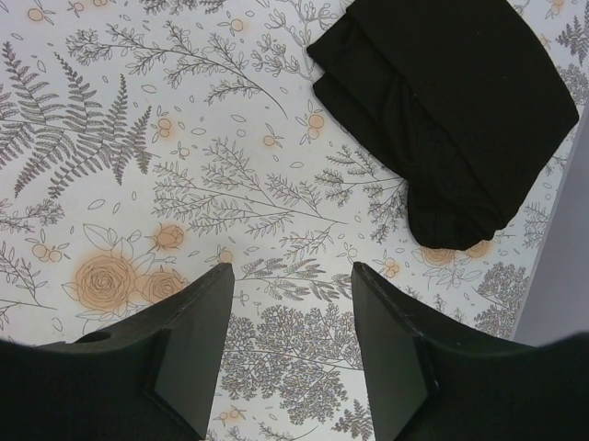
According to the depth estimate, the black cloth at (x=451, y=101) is 0.298 m from the camera.
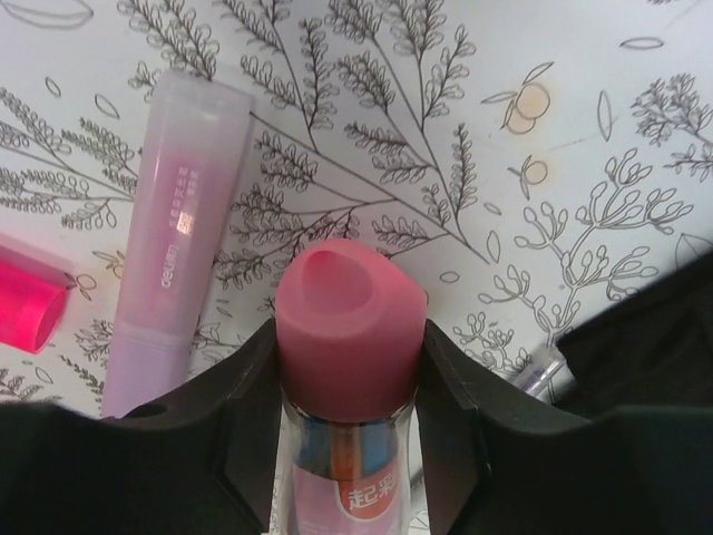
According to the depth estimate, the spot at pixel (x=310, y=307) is 0.111 m from the camera.
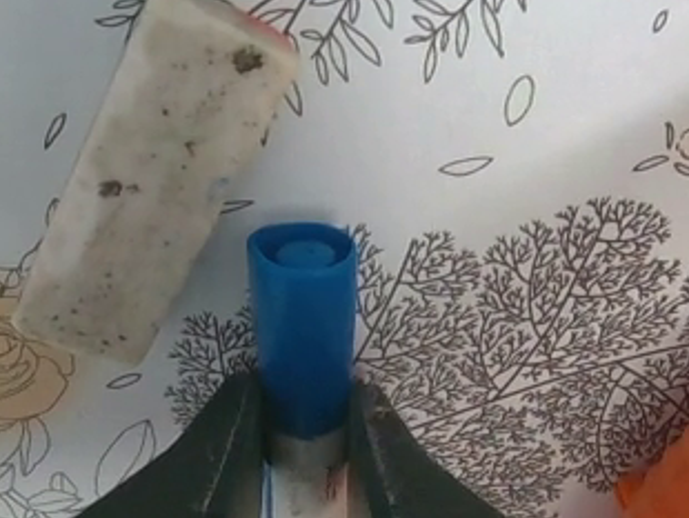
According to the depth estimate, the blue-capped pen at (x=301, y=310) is 0.126 m from the camera.
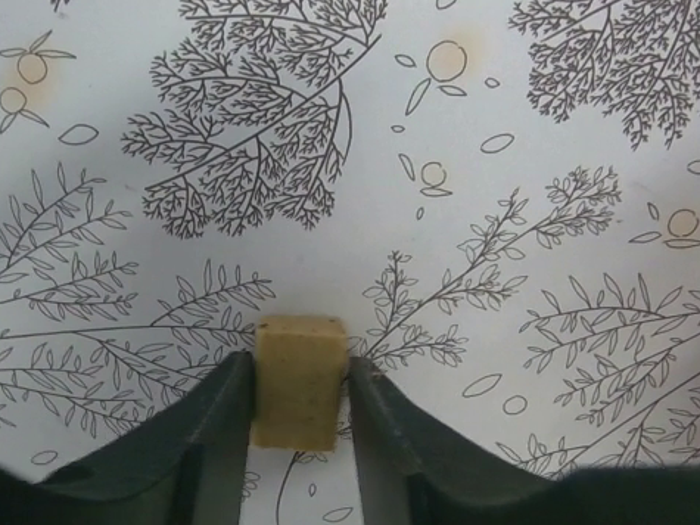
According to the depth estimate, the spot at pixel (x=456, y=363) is 0.155 m from the camera.
